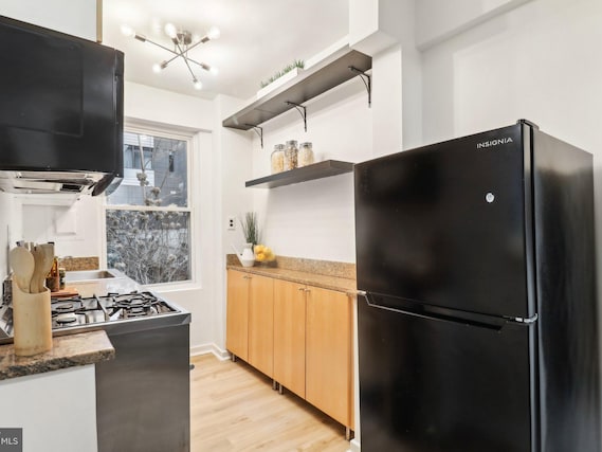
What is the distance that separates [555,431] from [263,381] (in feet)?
7.47

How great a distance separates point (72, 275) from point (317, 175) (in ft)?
7.14

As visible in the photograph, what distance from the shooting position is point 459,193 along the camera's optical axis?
122 centimetres

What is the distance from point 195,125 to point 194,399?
101 inches

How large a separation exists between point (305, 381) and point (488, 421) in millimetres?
1536

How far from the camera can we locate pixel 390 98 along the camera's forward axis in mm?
1976

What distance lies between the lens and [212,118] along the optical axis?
3.72 metres

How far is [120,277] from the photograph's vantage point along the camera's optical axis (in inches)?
105

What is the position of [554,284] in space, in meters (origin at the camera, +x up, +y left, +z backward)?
(-0.19, -0.81, -1.15)

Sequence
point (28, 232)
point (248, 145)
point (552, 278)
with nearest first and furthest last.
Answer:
point (552, 278), point (28, 232), point (248, 145)

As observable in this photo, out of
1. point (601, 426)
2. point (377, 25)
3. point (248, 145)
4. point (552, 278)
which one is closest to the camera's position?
point (552, 278)

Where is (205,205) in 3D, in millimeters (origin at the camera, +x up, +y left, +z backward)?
(216, 1029, -3746)

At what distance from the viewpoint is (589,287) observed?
1.36 m

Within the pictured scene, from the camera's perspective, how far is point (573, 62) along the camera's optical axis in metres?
1.52

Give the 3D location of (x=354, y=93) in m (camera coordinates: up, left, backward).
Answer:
(0.98, -0.39, -2.61)

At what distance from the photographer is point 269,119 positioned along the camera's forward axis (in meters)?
3.46

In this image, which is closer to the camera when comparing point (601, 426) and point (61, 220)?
point (601, 426)

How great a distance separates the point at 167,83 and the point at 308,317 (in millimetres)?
2492

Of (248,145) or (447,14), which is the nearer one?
(447,14)

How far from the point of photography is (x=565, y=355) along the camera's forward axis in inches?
46.6

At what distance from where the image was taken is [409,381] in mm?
1380

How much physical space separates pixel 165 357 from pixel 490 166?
58.8 inches

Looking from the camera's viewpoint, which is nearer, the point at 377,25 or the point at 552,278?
the point at 552,278
